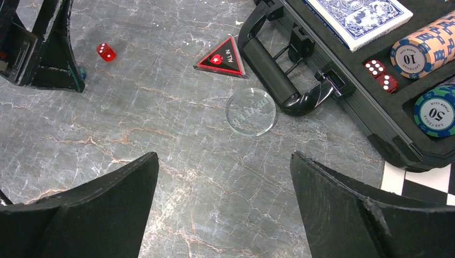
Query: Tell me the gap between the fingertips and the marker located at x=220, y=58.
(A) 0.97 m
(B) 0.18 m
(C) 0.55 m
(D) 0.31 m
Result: B
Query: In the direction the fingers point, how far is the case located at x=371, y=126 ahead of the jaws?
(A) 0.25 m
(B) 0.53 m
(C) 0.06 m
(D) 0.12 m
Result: C
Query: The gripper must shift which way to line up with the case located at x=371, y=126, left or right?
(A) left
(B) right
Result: B
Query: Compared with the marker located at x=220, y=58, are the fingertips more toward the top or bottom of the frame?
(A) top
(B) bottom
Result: B
